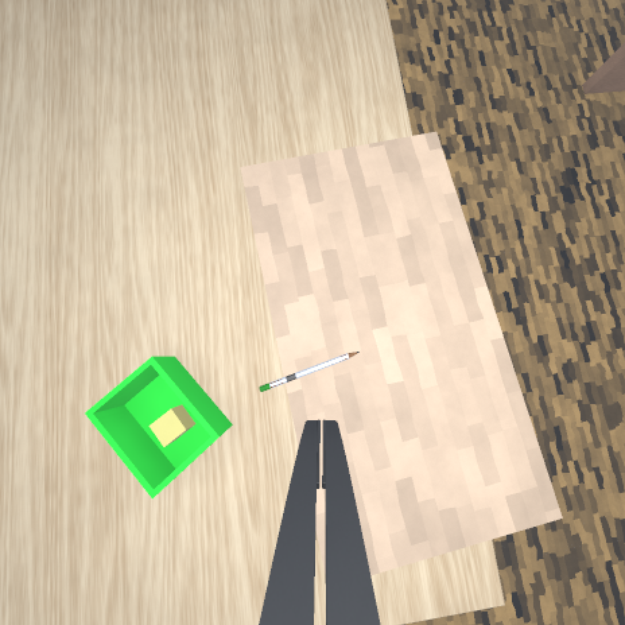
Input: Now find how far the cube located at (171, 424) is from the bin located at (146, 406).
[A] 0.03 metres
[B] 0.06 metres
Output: B
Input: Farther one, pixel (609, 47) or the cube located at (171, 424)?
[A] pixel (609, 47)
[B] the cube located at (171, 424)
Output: A
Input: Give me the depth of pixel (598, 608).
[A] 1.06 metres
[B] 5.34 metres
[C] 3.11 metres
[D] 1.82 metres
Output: A
